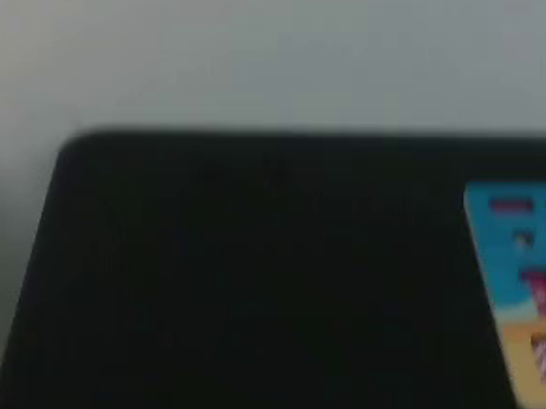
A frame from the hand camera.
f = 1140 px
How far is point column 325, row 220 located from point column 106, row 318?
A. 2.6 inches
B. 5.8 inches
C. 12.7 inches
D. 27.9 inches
B.
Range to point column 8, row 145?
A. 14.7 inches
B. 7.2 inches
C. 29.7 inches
C.
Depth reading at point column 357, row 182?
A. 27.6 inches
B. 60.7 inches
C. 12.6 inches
A.
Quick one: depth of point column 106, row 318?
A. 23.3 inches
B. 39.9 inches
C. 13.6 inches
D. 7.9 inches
A.
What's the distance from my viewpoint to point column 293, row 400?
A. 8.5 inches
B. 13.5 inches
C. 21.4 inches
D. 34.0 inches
C.
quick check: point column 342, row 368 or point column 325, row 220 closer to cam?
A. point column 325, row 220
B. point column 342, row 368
B.
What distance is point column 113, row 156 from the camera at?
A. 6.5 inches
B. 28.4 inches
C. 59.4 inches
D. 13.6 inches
B.
